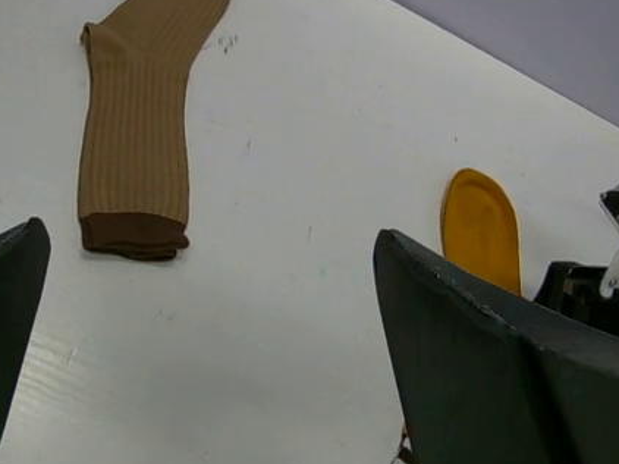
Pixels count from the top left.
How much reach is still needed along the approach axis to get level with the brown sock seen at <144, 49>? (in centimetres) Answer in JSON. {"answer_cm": 29}
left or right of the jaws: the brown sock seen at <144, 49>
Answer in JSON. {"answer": "left"}
